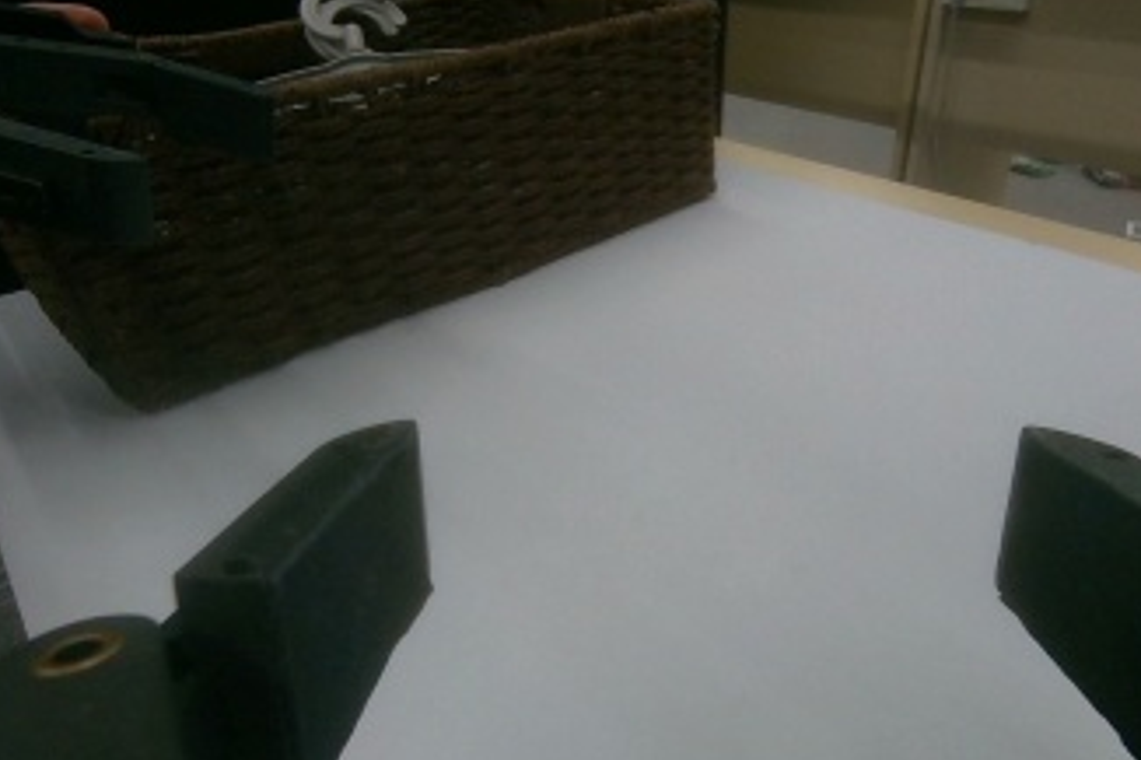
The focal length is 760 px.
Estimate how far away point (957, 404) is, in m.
0.326
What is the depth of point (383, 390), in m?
0.353
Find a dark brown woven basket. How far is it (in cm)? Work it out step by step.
Pixel: (470, 159)
Opposite edges: (341, 77), (435, 304)
Apparent size = sqrt((435 - 341)**2 + (304 - 77)**2) = 246 px
Real size ~ 11.9 cm
Distance = focal length * real size / apparent size = 760 * 11.9 / 246 = 36.8 cm
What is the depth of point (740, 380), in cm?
34.8
